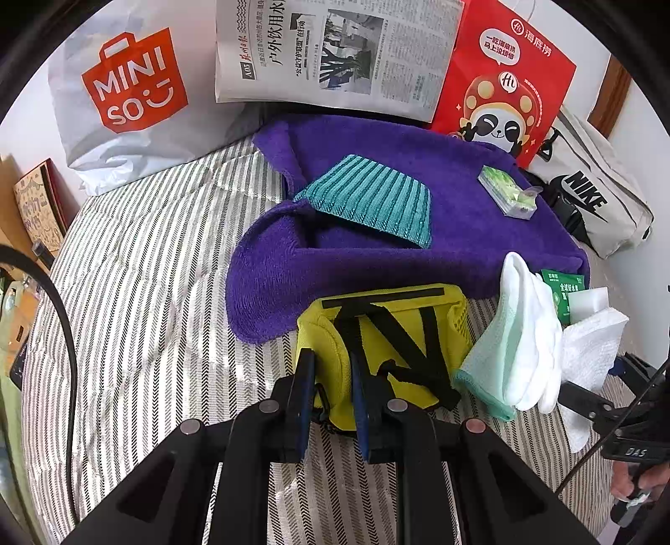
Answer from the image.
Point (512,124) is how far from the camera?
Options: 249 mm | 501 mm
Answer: 249 mm
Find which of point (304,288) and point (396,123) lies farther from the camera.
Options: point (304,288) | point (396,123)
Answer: point (396,123)
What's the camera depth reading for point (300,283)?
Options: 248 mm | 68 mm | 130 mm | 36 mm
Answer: 130 mm
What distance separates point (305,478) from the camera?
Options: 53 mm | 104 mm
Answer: 104 mm
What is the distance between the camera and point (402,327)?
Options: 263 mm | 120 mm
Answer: 120 mm
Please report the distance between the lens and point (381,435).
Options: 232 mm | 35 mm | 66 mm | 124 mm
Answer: 66 mm
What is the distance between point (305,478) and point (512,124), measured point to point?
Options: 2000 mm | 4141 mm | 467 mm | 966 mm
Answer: 467 mm
